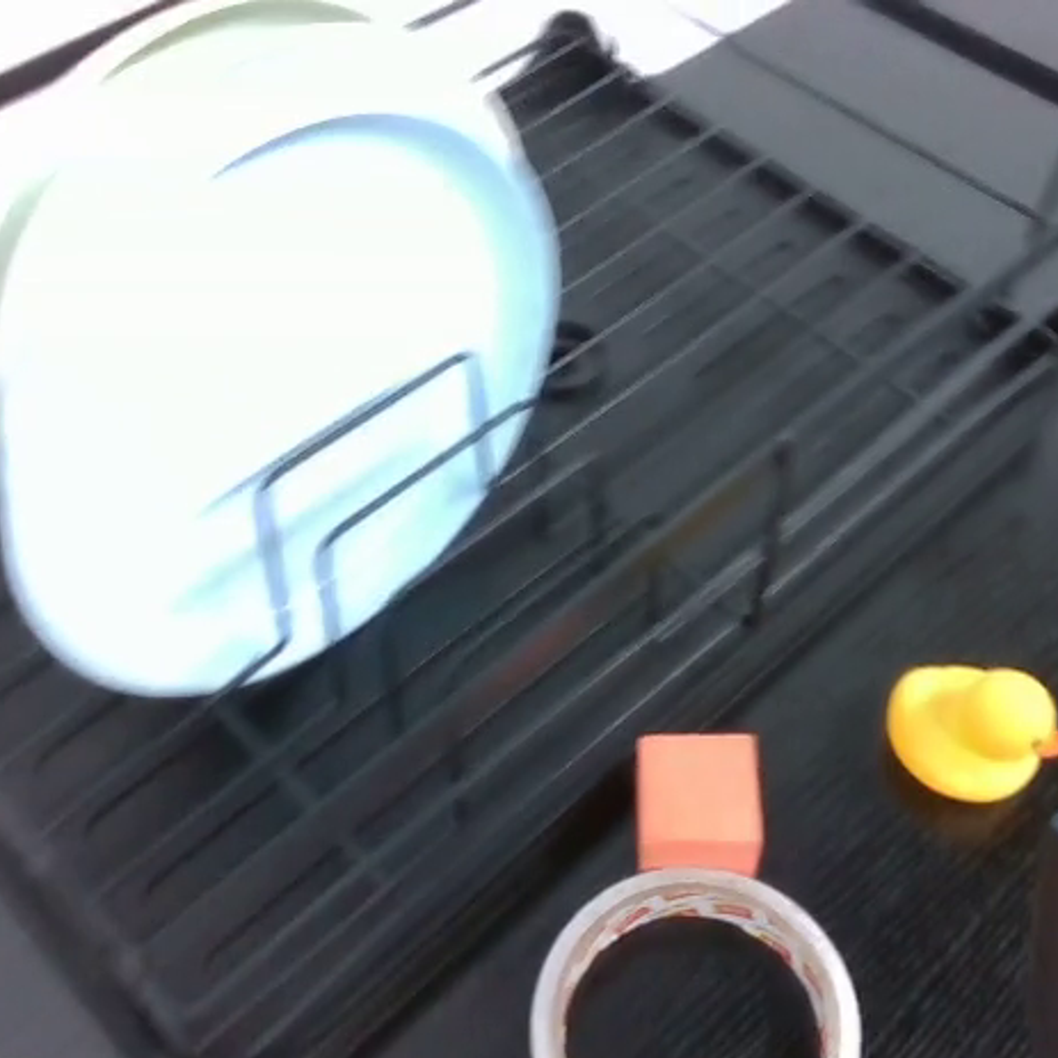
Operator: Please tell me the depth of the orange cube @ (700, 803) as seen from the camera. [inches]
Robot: 17.0 inches
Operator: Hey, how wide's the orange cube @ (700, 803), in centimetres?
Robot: 3.9 centimetres
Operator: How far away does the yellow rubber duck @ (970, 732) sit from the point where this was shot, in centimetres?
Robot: 45.4 centimetres
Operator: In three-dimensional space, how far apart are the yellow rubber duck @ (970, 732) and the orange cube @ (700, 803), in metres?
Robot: 0.094 metres
